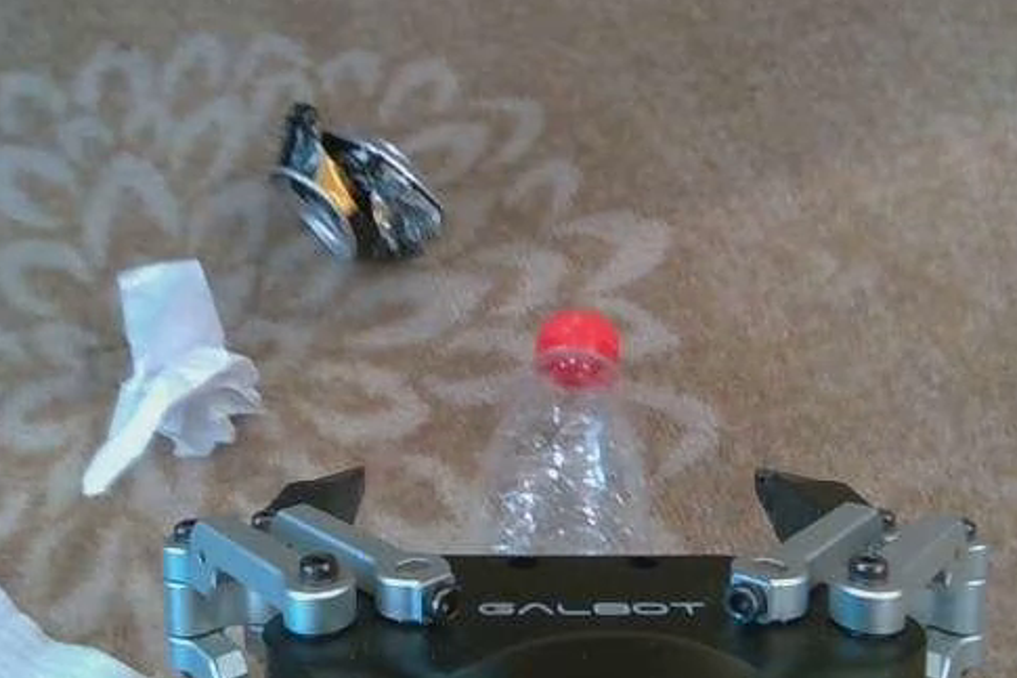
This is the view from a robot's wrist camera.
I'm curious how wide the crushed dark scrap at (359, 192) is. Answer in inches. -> 2.8 in
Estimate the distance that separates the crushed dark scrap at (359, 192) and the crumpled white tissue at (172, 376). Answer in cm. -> 10.2 cm
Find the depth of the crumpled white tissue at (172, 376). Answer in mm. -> 298 mm
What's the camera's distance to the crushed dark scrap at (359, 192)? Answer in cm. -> 33.9 cm
